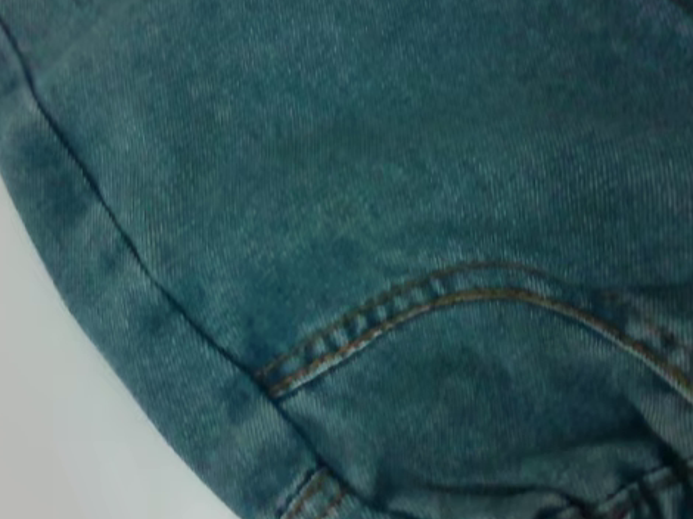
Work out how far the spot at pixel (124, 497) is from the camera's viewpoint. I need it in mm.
About 299 millimetres from the camera.
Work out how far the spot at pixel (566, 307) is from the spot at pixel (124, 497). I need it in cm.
Looks like 15.6 centimetres.
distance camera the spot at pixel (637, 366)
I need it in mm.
I'd say 276 millimetres.
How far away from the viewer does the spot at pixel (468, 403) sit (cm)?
Maybe 28.1 centimetres.
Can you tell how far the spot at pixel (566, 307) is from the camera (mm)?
279 millimetres from the camera.
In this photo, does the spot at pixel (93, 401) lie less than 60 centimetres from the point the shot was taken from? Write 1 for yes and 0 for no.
1
